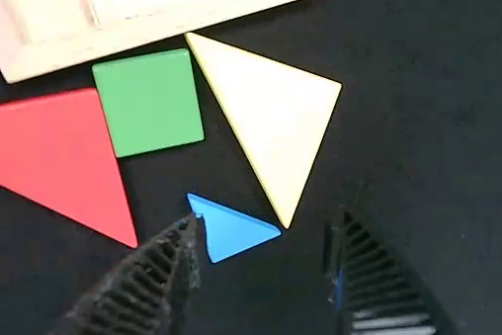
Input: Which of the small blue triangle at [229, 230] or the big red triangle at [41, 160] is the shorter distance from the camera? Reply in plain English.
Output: In this photo, of the small blue triangle at [229, 230] and the big red triangle at [41, 160], the one closer to the camera is the big red triangle.
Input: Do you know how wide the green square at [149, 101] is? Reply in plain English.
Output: The width of the green square at [149, 101] is 35 millimetres.
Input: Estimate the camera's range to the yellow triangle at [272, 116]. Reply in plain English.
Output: The yellow triangle at [272, 116] has a depth from the camera of 187 millimetres.
